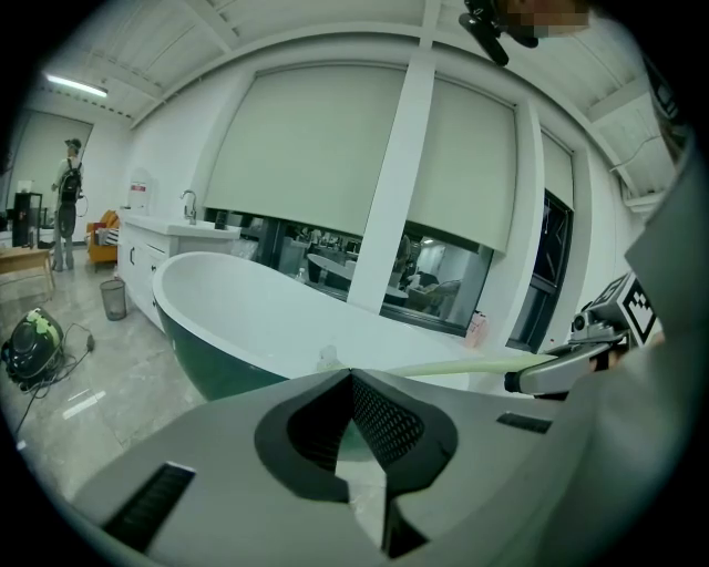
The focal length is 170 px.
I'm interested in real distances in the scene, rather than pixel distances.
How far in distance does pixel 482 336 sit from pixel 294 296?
1.23 metres

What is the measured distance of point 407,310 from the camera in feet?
4.42

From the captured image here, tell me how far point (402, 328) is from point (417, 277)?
0.61 meters

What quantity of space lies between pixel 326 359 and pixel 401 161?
41.16 inches

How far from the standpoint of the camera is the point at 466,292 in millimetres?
1293

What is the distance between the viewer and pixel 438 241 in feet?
4.11

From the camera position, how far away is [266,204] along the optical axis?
1.08m

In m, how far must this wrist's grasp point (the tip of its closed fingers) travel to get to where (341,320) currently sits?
0.82

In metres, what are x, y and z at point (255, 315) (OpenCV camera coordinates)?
(-0.537, 0.165, 0.821)

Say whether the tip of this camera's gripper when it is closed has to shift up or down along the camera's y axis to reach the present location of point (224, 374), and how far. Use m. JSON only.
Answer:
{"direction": "down", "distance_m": 0.165}

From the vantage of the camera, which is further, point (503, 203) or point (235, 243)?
point (235, 243)

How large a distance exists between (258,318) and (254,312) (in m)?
0.04

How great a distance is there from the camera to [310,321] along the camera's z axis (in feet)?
2.98

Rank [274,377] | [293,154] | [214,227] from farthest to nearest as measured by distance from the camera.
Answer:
[293,154]
[214,227]
[274,377]

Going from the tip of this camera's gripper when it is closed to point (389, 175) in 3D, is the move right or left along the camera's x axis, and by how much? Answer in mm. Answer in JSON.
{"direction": "right", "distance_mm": 187}

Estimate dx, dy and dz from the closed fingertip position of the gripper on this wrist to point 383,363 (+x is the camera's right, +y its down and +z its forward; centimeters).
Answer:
(15.4, 38.7, 76.2)

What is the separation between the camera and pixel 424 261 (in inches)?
51.45

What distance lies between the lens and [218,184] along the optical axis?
43.28 inches

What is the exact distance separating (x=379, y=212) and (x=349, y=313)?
1.934ft

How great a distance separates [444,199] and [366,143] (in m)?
0.65

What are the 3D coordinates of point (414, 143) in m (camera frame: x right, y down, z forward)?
(0.355, -0.837, 0.784)

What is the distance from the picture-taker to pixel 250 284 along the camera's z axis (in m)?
0.83

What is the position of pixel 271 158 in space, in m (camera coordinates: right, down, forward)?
(-0.627, -0.957, 1.018)

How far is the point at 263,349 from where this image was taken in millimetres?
814

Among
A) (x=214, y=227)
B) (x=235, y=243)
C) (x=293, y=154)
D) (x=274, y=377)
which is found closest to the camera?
(x=274, y=377)

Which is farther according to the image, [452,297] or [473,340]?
[452,297]
